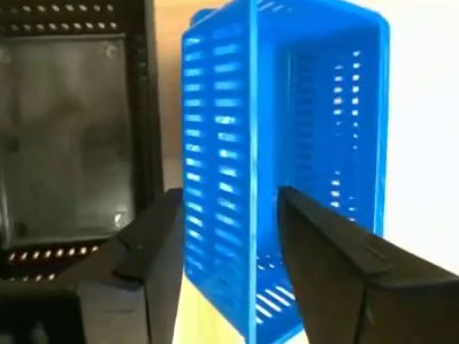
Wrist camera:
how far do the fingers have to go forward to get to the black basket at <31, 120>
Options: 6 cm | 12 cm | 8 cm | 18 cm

12 cm

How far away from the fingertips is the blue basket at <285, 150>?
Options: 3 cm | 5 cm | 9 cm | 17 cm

17 cm

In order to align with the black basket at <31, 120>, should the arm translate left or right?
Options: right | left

left

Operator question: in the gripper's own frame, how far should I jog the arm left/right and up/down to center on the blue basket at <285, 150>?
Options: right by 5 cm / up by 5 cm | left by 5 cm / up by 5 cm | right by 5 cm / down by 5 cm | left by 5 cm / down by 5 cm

right by 5 cm / down by 5 cm

